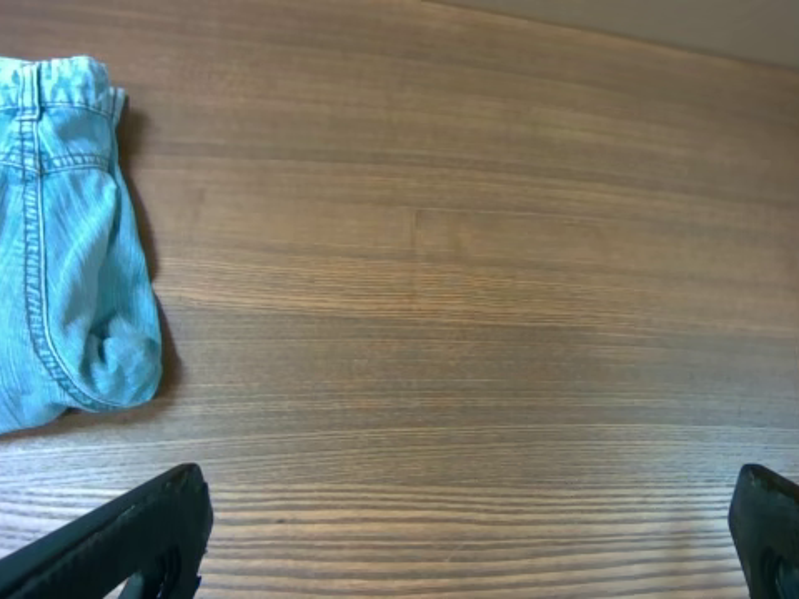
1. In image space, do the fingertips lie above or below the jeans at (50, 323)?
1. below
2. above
1.
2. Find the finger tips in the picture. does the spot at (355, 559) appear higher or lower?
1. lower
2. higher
1.
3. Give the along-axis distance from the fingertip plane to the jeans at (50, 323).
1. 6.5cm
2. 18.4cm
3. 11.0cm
2.
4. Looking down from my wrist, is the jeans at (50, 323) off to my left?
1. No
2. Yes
2.
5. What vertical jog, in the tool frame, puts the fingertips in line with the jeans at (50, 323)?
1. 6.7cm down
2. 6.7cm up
1.
